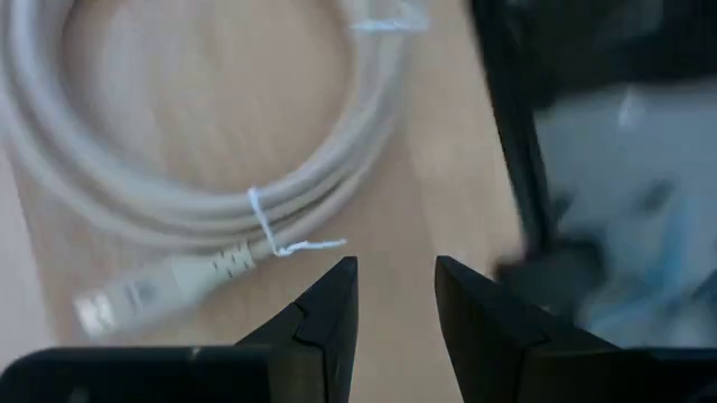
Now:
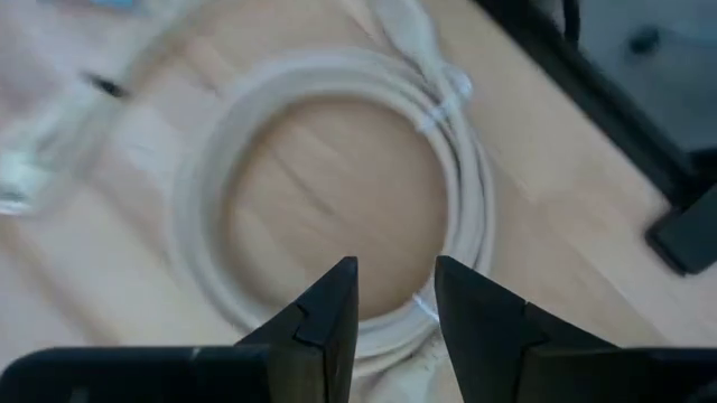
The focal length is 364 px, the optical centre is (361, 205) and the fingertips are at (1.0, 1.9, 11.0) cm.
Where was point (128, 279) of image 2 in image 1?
out of view
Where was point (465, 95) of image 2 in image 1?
[415, 29]
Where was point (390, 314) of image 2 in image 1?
[215, 197]
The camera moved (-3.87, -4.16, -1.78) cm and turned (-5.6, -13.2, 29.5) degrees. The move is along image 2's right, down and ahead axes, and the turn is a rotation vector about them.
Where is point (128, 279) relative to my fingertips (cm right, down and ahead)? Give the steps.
Match in image 1: out of view, so can't triangulate
Depth: about 16.3 cm
Right of the camera: about -10.6 cm
Down from the camera: about 3.3 cm
Offset = (right, down, depth) - fingertips = (-10.6, 3.3, 16.3) - (1.0, 1.9, 11.0) = (-11.6, 1.4, 5.3) cm
Would closing now pinch that exact spot? no
